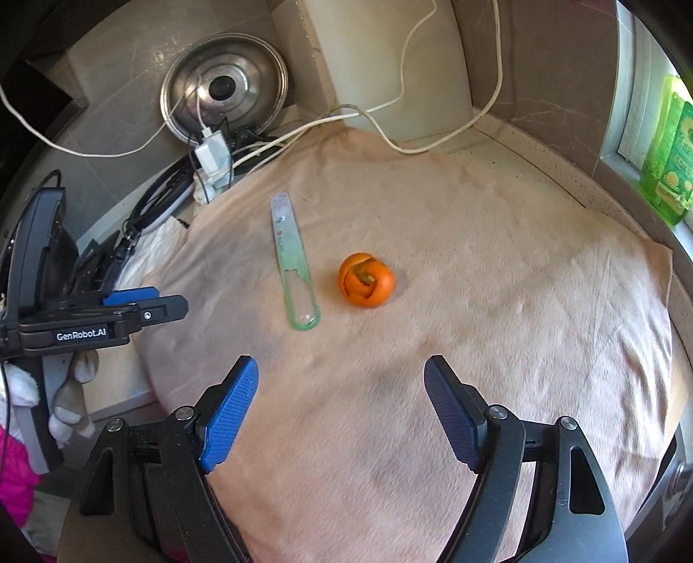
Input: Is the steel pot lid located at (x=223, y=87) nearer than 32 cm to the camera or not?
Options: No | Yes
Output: No
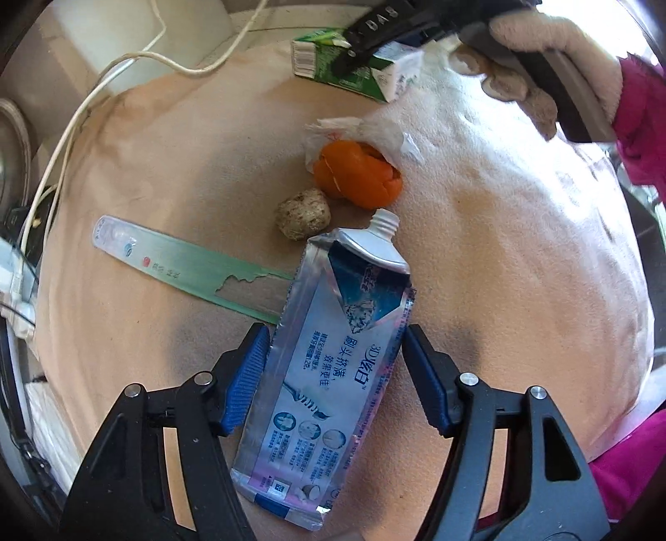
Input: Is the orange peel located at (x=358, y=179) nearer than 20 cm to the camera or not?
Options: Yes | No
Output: Yes
